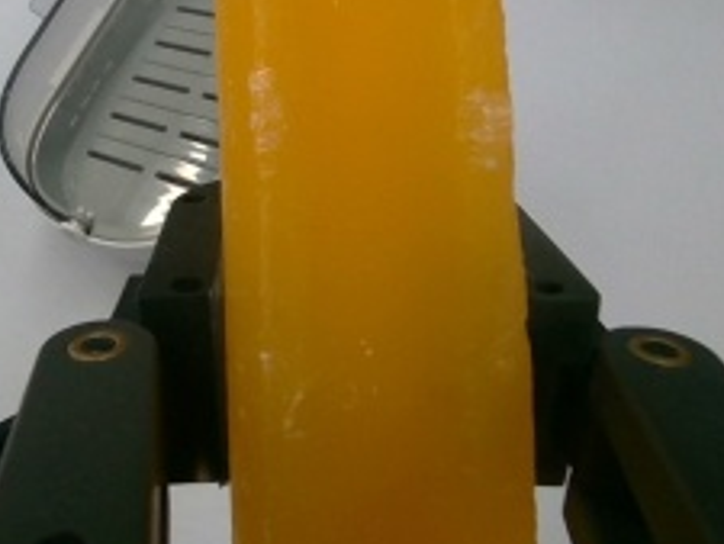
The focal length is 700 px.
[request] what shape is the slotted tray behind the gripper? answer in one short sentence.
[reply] it looks like an oblong with rounded corners.
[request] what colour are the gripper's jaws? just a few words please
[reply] black or very dark grey
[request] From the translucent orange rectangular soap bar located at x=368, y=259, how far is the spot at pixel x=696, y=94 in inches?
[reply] 10 inches
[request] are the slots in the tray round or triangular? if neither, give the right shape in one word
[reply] elongated
